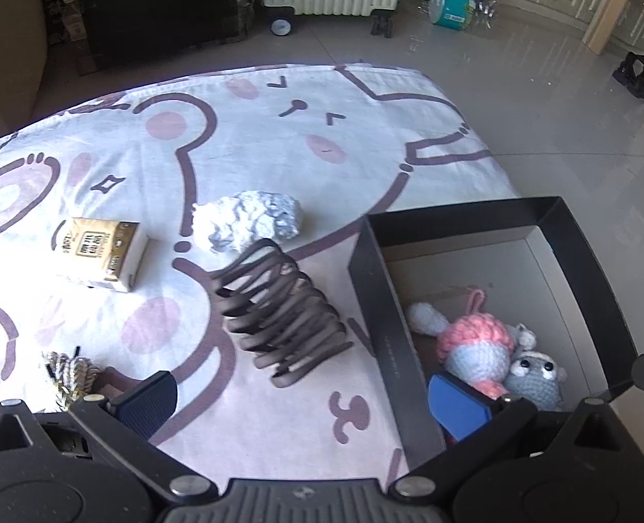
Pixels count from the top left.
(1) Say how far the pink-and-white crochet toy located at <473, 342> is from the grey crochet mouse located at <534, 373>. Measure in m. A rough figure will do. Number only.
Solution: 0.05
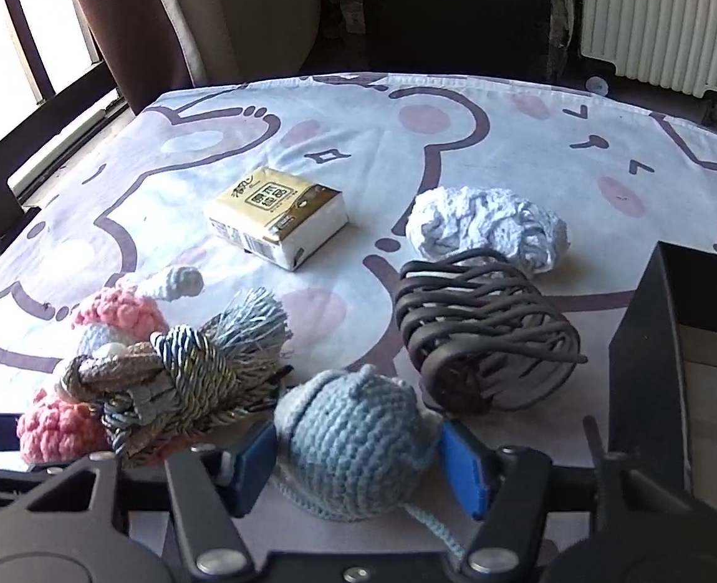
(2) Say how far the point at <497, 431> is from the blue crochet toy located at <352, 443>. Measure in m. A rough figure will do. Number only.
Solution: 0.08
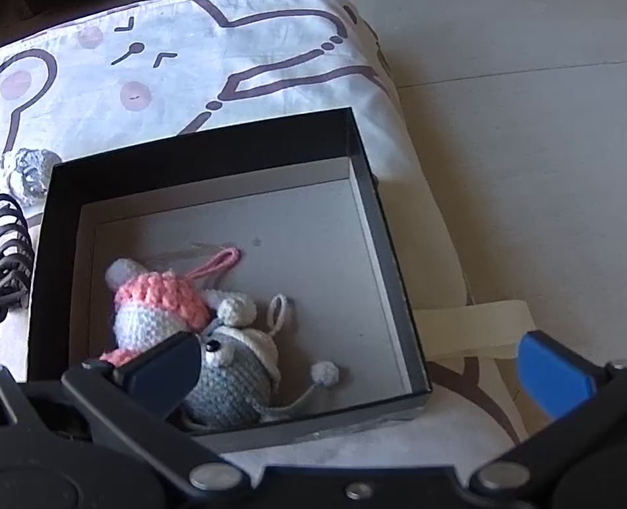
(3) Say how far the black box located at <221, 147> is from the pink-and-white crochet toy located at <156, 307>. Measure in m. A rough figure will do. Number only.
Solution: 0.11
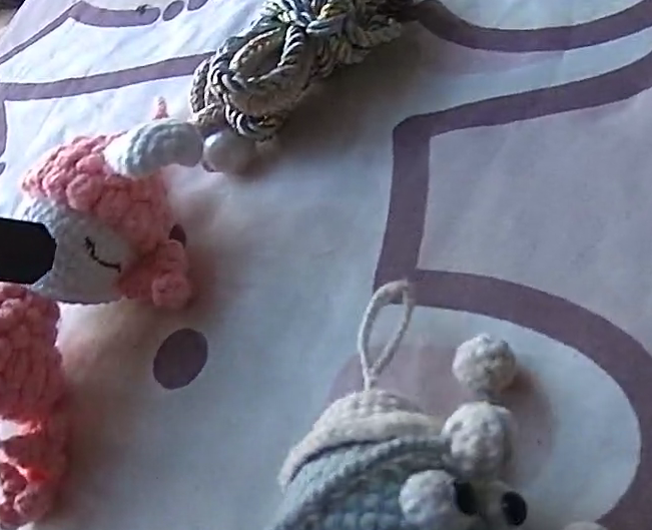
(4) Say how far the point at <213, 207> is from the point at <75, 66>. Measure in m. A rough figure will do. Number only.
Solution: 0.15
